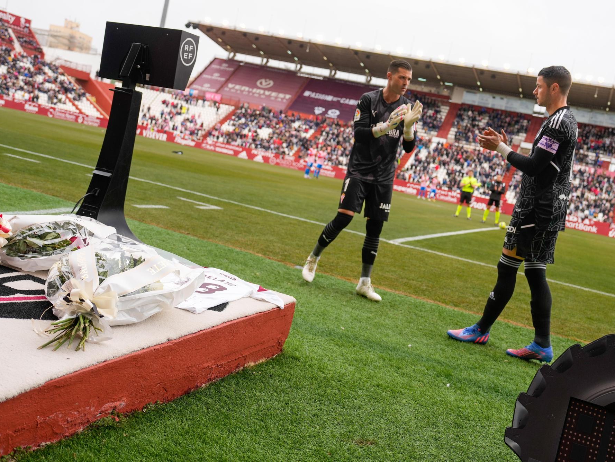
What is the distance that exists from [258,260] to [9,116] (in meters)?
22.7

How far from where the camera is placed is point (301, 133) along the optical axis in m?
45.3

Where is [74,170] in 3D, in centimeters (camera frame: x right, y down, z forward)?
(-460, -119, 1053)

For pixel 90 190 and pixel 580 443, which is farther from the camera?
pixel 90 190

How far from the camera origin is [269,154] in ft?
127

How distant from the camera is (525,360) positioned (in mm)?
4068

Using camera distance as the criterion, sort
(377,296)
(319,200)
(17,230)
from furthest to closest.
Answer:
(319,200) > (377,296) > (17,230)

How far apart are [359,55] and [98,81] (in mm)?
25742

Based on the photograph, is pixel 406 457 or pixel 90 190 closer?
pixel 406 457

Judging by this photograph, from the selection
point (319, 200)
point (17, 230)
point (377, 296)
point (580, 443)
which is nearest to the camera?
point (580, 443)

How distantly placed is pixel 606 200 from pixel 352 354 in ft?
125

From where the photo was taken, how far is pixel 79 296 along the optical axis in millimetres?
2048

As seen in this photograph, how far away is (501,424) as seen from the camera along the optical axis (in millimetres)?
2801

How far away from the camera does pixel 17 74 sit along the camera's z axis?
137 feet

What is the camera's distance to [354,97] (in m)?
49.3

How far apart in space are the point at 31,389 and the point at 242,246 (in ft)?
16.0

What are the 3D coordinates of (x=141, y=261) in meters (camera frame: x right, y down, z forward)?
(-0.79, 0.15, 2.57)

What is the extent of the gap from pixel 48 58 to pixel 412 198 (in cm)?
5006

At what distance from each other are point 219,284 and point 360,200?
7.41ft

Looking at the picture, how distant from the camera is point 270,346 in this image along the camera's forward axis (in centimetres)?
301

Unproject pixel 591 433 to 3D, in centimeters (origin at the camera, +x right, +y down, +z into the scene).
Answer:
(78, 55, 149)

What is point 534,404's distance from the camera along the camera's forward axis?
5.15ft

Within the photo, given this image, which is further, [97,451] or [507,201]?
[507,201]
